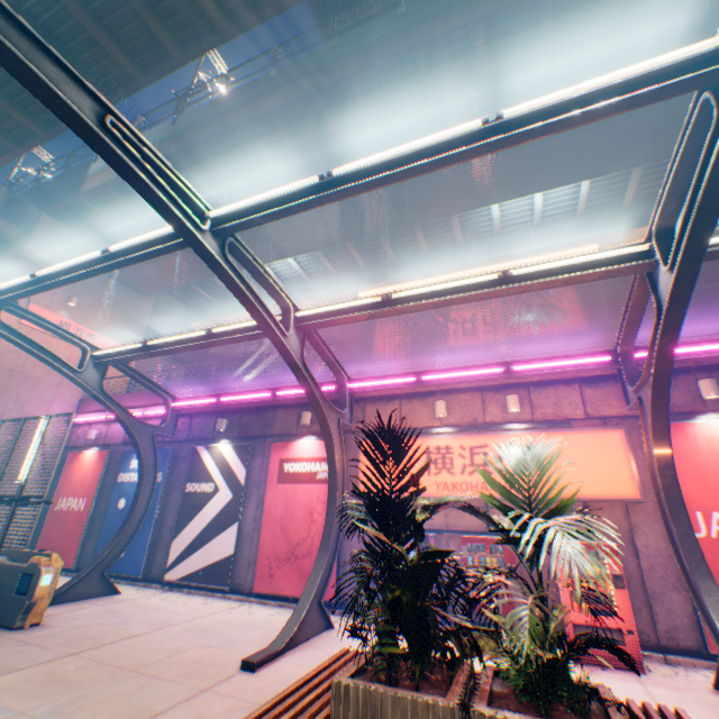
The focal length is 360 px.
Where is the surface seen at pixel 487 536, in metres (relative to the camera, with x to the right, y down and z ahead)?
(2.85, 3.96, 8.04)

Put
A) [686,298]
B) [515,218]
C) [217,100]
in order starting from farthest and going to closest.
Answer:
[515,218] → [217,100] → [686,298]

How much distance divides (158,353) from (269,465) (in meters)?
4.94

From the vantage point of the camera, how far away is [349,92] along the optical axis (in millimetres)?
12273

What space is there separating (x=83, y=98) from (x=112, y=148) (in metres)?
0.58

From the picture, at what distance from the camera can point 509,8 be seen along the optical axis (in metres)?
9.93

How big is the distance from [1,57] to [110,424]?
15.3 metres

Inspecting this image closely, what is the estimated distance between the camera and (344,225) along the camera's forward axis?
15.5 m

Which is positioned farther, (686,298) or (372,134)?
(372,134)

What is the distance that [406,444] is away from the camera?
4812mm

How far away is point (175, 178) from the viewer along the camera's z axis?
5633mm

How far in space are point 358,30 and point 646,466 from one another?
51.4 feet

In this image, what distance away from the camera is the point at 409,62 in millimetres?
11516

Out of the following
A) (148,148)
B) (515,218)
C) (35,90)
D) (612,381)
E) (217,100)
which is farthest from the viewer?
(515,218)

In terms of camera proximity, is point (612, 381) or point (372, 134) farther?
point (372, 134)

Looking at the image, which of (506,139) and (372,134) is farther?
(372,134)

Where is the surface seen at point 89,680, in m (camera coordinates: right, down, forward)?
(-4.00, 4.75, 5.32)

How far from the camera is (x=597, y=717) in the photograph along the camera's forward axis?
315cm

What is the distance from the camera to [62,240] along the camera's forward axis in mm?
17562

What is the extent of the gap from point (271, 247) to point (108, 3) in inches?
348

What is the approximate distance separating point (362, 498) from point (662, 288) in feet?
19.4

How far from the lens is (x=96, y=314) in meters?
18.6

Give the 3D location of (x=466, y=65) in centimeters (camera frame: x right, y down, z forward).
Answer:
(343, -939, 1149)
